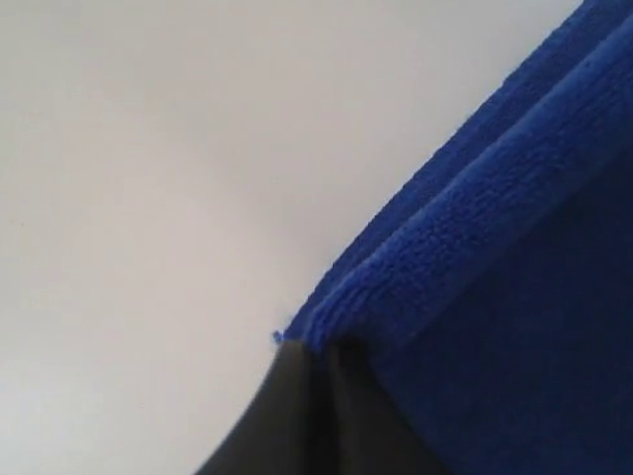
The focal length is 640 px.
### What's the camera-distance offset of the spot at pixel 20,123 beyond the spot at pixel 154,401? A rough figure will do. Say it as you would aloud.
five centimetres

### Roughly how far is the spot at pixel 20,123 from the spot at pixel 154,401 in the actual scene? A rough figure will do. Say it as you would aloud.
fourteen centimetres

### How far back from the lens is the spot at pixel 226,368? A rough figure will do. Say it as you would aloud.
twenty-three centimetres

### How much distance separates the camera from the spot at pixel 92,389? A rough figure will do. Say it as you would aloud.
twenty-four centimetres

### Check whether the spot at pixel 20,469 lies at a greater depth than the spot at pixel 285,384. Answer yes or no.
yes

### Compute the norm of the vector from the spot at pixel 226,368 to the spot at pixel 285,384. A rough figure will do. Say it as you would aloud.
thirteen centimetres

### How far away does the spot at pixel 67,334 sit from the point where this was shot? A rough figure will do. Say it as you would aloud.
twenty-five centimetres

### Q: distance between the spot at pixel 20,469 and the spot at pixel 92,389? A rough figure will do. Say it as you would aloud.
four centimetres

